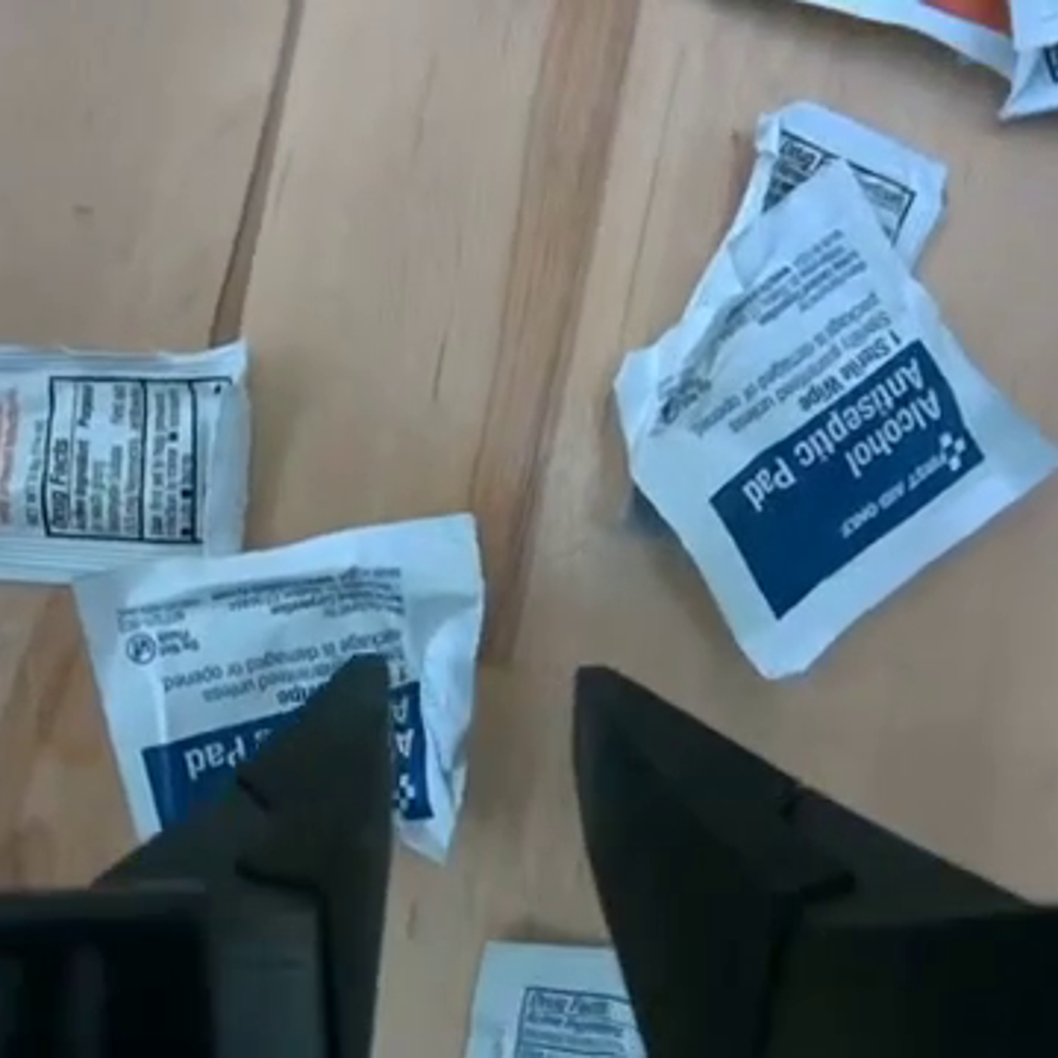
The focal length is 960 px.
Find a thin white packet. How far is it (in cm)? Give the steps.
Location: (841, 451)
Edge pixels: (671, 526), (941, 323)
Span in pixels = sqrt((941 - 671)**2 + (526 - 323)**2) = 338 px
Real span ~ 4.6 cm
Distance from the camera = focal length * real span / span in pixels = 960 * 4.6 / 338 = 13.1 cm
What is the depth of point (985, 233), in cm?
13.1
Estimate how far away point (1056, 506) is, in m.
0.14
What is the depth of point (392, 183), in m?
0.12
